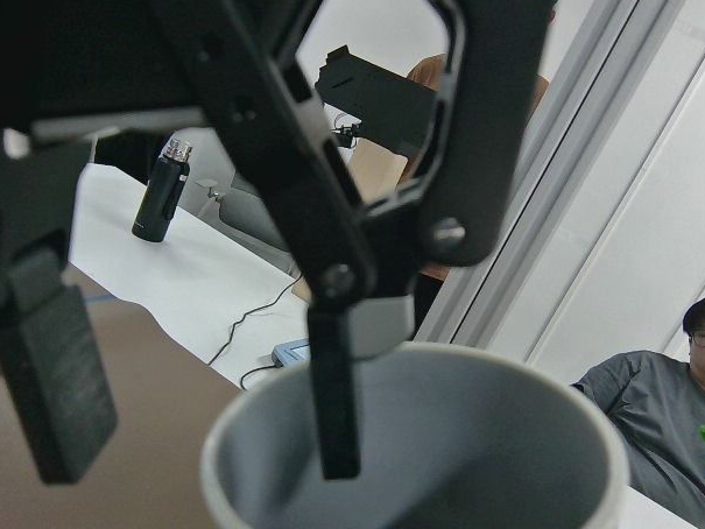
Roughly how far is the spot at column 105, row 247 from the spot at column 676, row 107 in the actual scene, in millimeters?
2050mm
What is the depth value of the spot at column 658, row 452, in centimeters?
129.4cm
